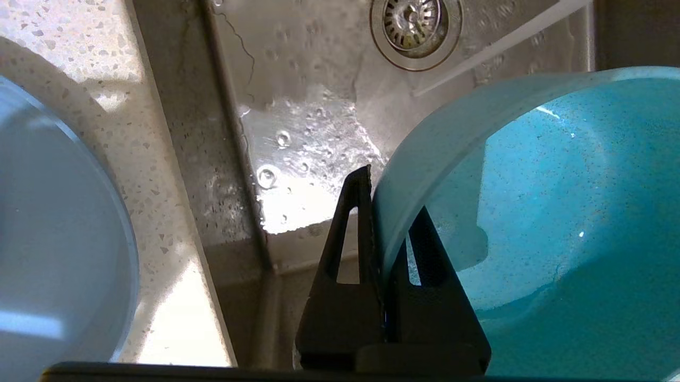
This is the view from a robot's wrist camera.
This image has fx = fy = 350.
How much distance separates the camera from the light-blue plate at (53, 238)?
16.7 cm
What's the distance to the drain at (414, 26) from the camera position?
41.3 cm
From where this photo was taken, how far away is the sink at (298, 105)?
40.4 cm
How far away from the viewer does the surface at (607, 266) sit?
13.0 cm
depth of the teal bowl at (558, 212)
14.0 cm
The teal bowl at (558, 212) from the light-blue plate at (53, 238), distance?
23.2 cm
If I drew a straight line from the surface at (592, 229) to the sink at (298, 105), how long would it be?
33.0 cm
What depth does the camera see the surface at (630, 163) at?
12.2 cm
